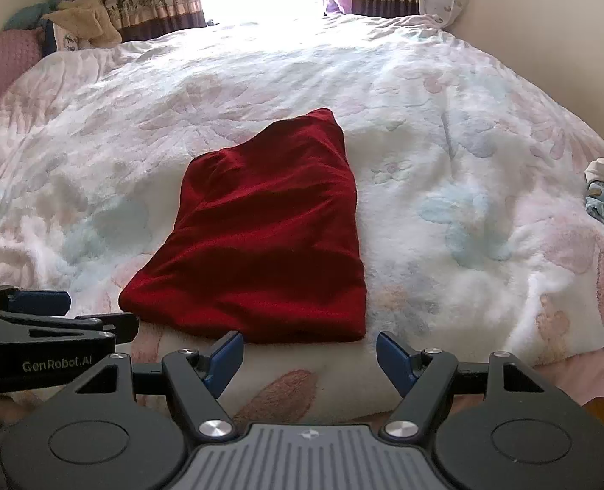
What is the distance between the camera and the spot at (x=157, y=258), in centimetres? The distance between the lens and the spot at (x=157, y=258) is 30.0 cm.
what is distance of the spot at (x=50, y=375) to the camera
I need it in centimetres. The distance between the lens and the spot at (x=50, y=375) is 9.1 cm.
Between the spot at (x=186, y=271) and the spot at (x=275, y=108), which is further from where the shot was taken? Between the spot at (x=275, y=108) and the spot at (x=186, y=271), the one lying at greater depth is the spot at (x=275, y=108).
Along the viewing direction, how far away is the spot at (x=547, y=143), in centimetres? The z-distance from the camera to the spot at (x=547, y=143) is 47.4 cm.
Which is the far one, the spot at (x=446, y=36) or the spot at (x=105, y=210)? Measured from the camera, the farther of the spot at (x=446, y=36) and the spot at (x=105, y=210) is the spot at (x=446, y=36).
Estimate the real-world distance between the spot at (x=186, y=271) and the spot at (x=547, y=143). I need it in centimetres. The straight-line distance between the spot at (x=186, y=271) and the spot at (x=547, y=143) is 67.5 cm.
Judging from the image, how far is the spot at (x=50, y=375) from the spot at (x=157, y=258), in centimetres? Measured point to point, the spot at (x=50, y=375) and the spot at (x=157, y=258) are 21.6 cm apart.
